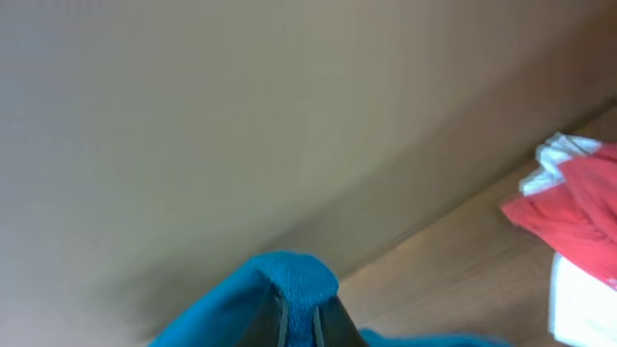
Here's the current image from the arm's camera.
Question: distance camera pixel x=237, y=252
Answer: 53.5 cm

Question: From where this photo was taken, how far away is pixel x=489, y=211?
Answer: 55.7 cm

Question: Could you figure out which of pixel x=329, y=135 and pixel x=275, y=63 is farther away?
Answer: pixel x=329, y=135

